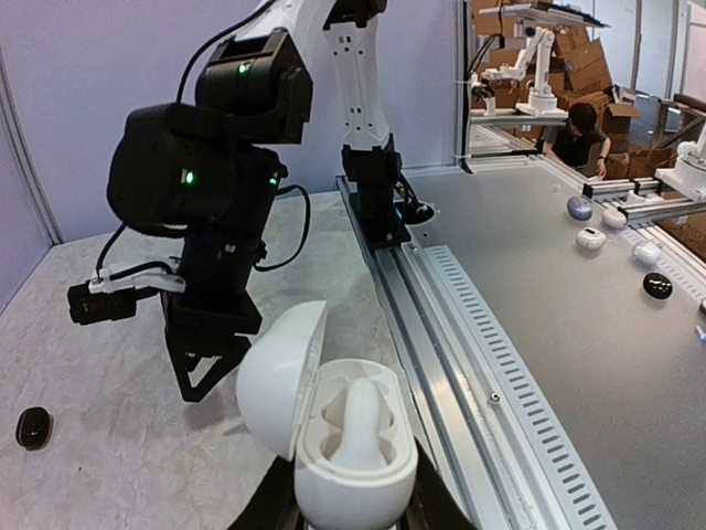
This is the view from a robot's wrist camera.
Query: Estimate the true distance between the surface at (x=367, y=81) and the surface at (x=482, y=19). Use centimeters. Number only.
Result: 57.4
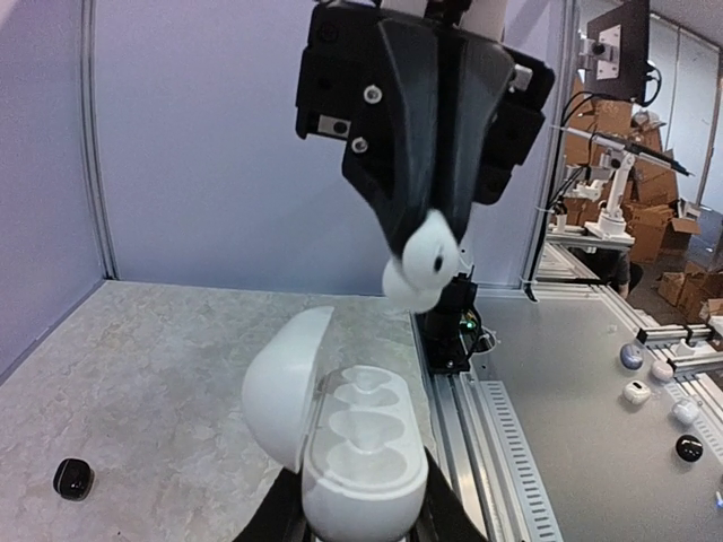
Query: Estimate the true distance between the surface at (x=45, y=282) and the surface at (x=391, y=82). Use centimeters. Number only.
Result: 83.2
